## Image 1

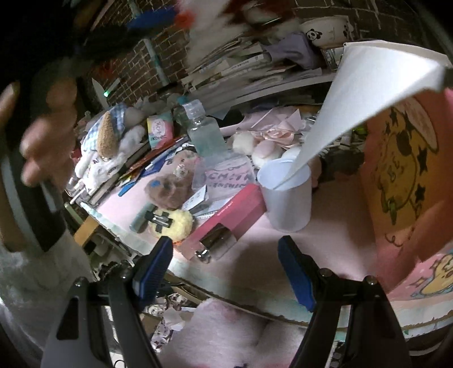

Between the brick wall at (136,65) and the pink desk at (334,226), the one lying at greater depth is the brick wall.
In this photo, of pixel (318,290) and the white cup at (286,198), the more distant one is the white cup at (286,198).
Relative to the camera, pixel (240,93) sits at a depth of 31 cm.
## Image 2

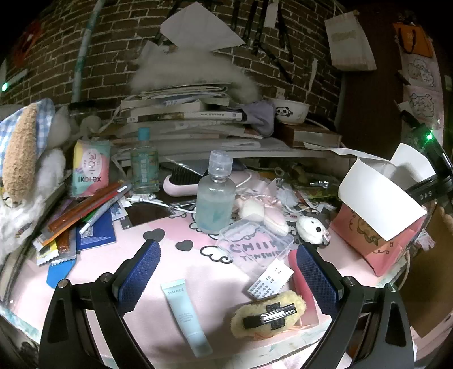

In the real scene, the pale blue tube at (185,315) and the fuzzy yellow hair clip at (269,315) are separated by 7 cm, point to point.
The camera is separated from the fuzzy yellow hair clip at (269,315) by 11 cm.
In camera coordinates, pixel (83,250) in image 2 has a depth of 15 cm.
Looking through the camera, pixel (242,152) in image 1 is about 25 cm away.
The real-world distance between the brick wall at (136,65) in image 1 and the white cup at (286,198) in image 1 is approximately 111 cm.
